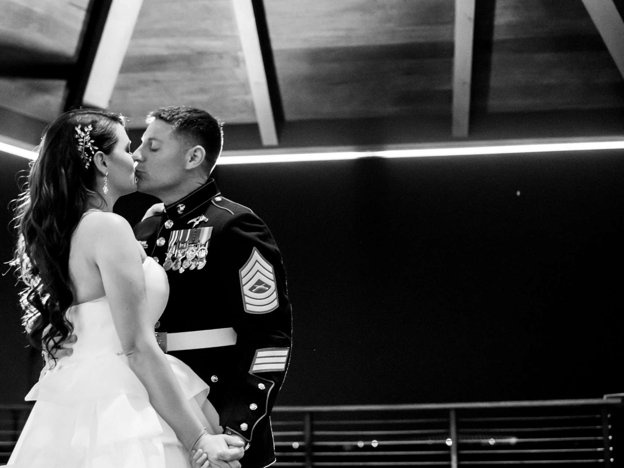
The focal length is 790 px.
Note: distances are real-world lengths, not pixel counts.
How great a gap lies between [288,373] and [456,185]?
211 cm

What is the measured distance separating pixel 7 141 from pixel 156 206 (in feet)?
10.9

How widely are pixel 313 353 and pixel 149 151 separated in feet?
14.6

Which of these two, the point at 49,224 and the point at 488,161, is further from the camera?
the point at 488,161

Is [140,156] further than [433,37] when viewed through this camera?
No

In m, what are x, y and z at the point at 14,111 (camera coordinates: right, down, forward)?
(-2.09, -0.86, 5.59)

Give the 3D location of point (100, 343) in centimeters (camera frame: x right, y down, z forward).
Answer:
(-48, 25, 178)

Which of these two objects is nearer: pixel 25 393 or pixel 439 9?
pixel 439 9

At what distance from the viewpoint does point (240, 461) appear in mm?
1877

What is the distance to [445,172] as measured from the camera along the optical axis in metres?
6.72

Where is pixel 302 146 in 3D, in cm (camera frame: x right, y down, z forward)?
(-8, -66, 601)

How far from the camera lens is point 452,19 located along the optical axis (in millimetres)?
5129

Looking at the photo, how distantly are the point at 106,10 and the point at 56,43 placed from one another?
0.45m

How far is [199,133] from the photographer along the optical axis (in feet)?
7.70

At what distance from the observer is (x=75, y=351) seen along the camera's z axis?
1804 mm

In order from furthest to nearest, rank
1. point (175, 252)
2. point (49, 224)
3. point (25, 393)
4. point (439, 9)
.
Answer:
point (25, 393), point (439, 9), point (175, 252), point (49, 224)

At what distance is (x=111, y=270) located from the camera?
1.74 metres

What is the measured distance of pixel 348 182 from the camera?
672cm

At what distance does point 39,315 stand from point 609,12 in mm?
3960

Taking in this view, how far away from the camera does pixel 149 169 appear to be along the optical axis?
2.31 meters

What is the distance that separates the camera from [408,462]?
17.3ft

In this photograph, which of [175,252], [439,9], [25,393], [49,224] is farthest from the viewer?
[25,393]

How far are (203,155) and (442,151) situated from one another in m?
3.86
